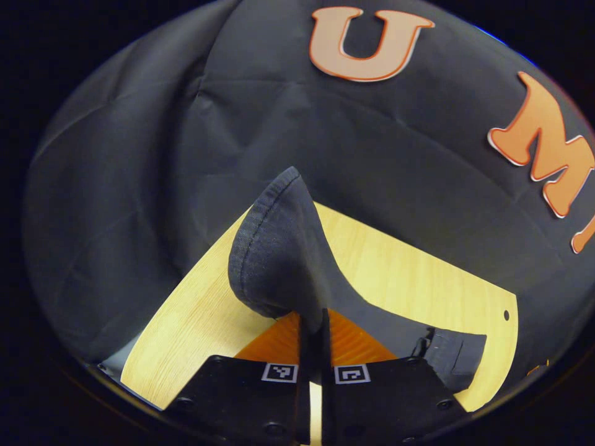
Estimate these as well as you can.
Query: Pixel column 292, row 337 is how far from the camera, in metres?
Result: 0.100 metres.
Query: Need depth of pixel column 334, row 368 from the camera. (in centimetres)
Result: 6.6 centimetres.
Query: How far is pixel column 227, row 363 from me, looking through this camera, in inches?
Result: 2.6 inches.
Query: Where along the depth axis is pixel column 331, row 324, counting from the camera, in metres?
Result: 0.122 metres.
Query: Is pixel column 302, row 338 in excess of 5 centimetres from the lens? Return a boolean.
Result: True
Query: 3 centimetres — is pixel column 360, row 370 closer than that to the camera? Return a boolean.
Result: False
